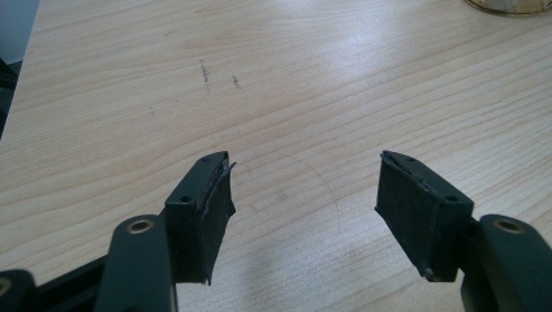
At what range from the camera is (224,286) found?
12.9cm

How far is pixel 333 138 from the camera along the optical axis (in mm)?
172

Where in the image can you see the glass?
(508, 7)

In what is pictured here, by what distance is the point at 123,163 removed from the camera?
177 mm

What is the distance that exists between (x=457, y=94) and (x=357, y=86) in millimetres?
64

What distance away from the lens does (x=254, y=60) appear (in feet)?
0.728

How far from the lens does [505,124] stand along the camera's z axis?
0.165 metres

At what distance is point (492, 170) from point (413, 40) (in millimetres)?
118

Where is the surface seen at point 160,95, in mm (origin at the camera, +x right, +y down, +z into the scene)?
(-85, -45, 209)

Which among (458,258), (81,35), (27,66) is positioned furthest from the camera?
(81,35)

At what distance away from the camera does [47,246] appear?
14.9 cm

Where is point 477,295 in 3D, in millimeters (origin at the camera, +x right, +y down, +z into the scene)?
(45, 31, 62)

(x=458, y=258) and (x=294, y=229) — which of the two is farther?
(x=294, y=229)

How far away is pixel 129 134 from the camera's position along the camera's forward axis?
19.0 centimetres

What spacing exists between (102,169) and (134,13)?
194mm

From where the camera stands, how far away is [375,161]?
0.524 ft

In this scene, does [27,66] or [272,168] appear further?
[27,66]

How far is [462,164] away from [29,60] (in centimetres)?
35.3
